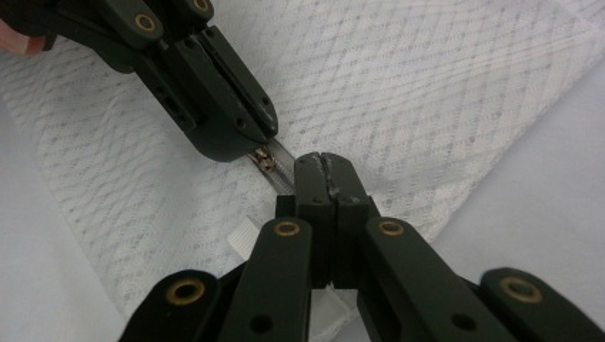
The grey zipper tape seen at (281, 170) lies at roughly 11.3cm from the camera.
The spot at pixel (290, 104) and the grey zipper tape seen at (281, 170) are 3.3cm apart.
In this image, the depth of the spot at pixel (30, 104) is roughly 15.5cm.
From where the picture was taken, the spot at pixel (478, 131) is about 11.3cm away.
As the crow flies, the spot at pixel (30, 104) to the spot at pixel (478, 131) is 20.7cm.
As for the spot at pixel (560, 173) and the spot at pixel (488, 49), the farther away is the spot at pixel (488, 49).
